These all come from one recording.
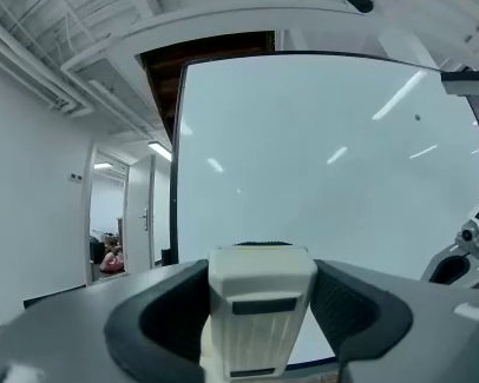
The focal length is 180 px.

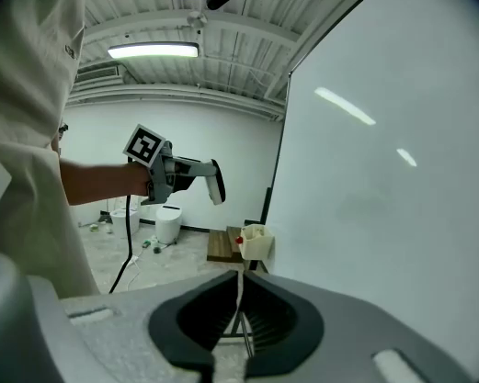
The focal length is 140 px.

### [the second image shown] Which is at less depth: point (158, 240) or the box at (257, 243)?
The box at (257, 243).

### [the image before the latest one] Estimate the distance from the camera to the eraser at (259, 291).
~0.3 ft.

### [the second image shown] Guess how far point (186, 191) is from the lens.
~8.3 ft.

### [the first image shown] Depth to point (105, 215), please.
~11.9 ft.

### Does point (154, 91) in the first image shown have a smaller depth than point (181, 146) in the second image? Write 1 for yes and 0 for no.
1

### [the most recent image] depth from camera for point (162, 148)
~0.8 ft.

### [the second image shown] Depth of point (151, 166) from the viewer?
~0.8 ft.

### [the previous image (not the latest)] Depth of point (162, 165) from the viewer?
~11.1 ft.

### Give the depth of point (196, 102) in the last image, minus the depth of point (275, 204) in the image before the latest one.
6.1 ft.

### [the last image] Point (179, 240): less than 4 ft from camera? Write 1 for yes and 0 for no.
0

